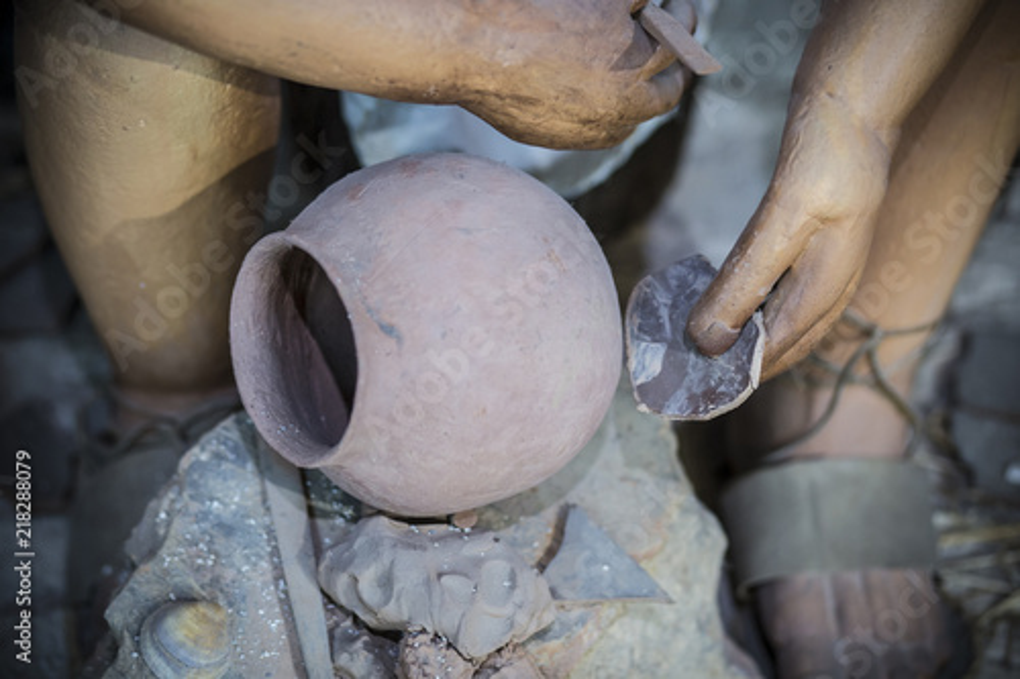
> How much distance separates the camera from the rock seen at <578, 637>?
84.6 centimetres.
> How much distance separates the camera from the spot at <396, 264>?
74.6 centimetres.
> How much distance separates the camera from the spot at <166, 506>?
86.5 centimetres.
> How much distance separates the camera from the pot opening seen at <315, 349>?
89.5 centimetres.
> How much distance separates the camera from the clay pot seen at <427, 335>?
74.1 centimetres.
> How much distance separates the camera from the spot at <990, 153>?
95.8 centimetres.
